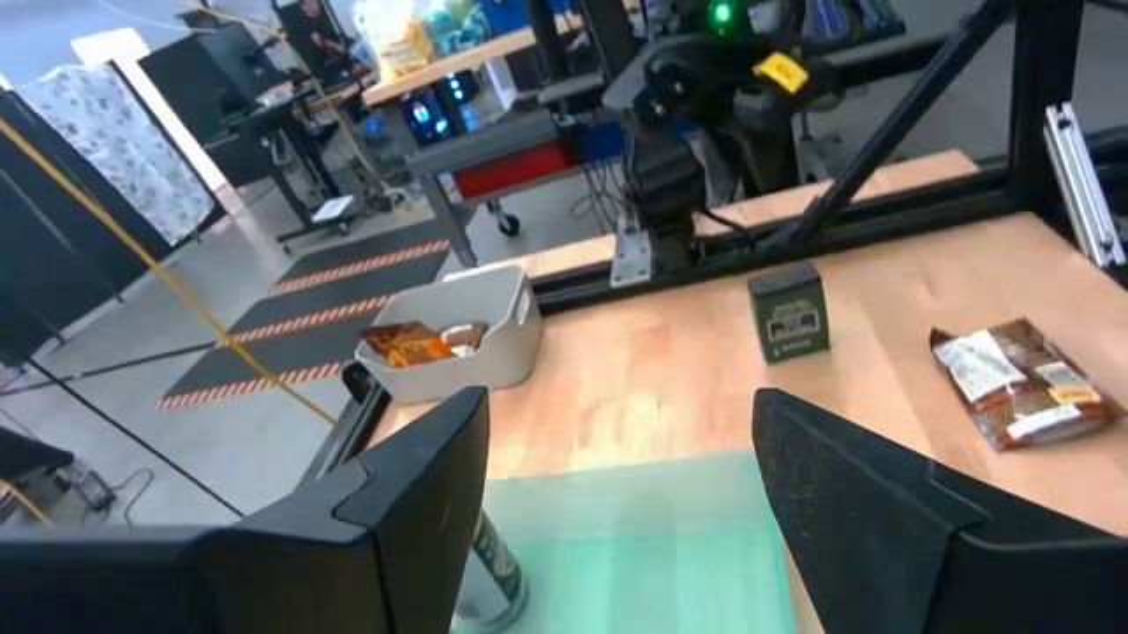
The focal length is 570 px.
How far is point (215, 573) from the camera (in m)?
0.037
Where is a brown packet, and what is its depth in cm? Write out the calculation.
Position in the image: (1035, 404)
Opposite edges: (967, 408), (1062, 353)
Apparent size = sqrt((1062 - 967)**2 + (408 - 353)**2) = 110 px
Real size ~ 8.1 cm
Distance = focal length * real size / apparent size = 570 * 8.1 / 110 = 42.0 cm
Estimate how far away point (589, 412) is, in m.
0.558
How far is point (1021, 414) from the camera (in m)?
0.391
